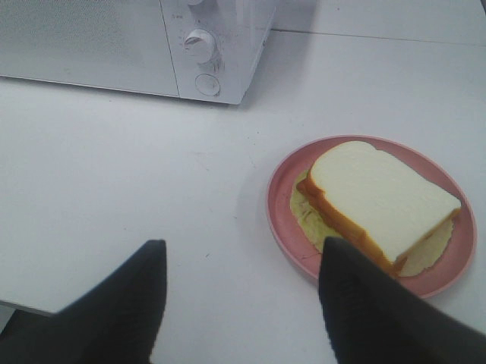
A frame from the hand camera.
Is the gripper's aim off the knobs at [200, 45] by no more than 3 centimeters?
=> Nope.
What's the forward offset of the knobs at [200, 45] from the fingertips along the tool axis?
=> Around 15.1 inches forward.
